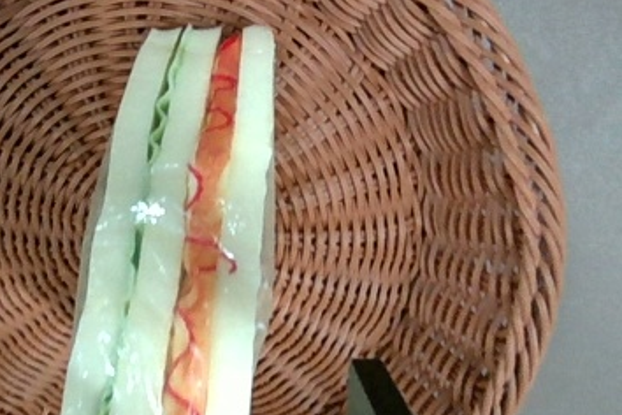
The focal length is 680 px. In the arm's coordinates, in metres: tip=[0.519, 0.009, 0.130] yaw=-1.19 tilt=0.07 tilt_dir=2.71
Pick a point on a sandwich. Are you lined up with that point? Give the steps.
Sandwich: at (176, 280)
Spot straight below the gripper: (200, 322)
Offset right in the image ≈ -0.007 m
Offset up in the image ≈ 0.008 m
Image right, in the arm's axes = (cos(yaw), sin(yaw)) = (cos(-1.19), sin(-1.19)) = (0.372, -0.928)
Image up, in the arm's axes = (-sin(yaw), cos(yaw)) = (0.928, 0.372)
Move = offset right * image right + offset up * image up = -0.007 * (0.372, -0.928) + 0.008 * (0.928, 0.372) = (0.005, 0.009) m
New position = tip + move = (0.519, 0.009) + (0.005, 0.009) = (0.524, 0.018) m
Distance to move = sqrt(0.005^2 + 0.009^2) = 0.010 m
Lined up (within 0.02 m)? 0.010 < 0.02, so yes
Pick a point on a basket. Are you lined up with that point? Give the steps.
Basket: at (413, 122)
Spot straight below the gripper: (200, 322)
Offset right in the image ≈ 0.074 m
Offset up in the image ≈ 0.039 m
Image right, in the arm's axes = (cos(yaw), sin(yaw)) = (cos(-1.19), sin(-1.19)) = (0.372, -0.928)
Image up, in the arm's axes = (-sin(yaw), cos(yaw)) = (0.928, 0.372)
Move = offset right * image right + offset up * image up = 0.074 * (0.372, -0.928) + 0.039 * (0.928, 0.372) = (0.064, -0.054) m
New position = tip + move = (0.519, 0.009) + (0.064, -0.054) = (0.583, -0.045) m
Distance to move = sqrt(0.064^2 + (-0.054)^2) = 0.084 m
Lined up (within 0.02 m)? 0.084 >= 0.02, so no
